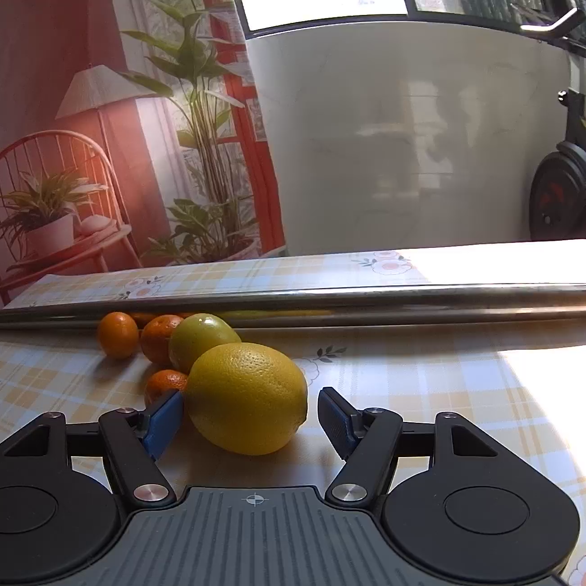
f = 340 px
Does reaching the orange at (117, 328) with the camera take a longer move than reaching the yellow fruit at (244, 395)?
=> yes
If a cover slid in from the right edge of the image, would the yellow fruit at (244, 395) be hidden after or before the orange at (117, 328)?
=> before
If a flashlight at the yellow fruit at (244, 395) were aimed straight at the orange at (117, 328), which way across the photo would its beam point, left or right?
=> left
Is there more horizontal room between the green fruit at (199, 332) and the left edge of the photo than between it and the right edge?
=> no
